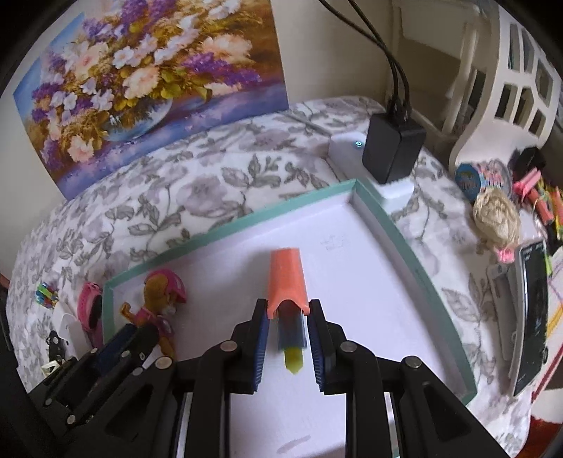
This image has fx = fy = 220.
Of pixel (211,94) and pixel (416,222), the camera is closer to pixel (416,222).
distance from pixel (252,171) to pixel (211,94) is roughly 7in
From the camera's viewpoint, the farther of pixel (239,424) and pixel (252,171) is pixel (252,171).
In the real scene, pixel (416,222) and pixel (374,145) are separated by 4in, point to point.
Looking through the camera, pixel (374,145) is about 7in away.
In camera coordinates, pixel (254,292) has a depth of 7in.
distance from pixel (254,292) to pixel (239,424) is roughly 5in
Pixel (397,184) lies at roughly 8in from the camera.
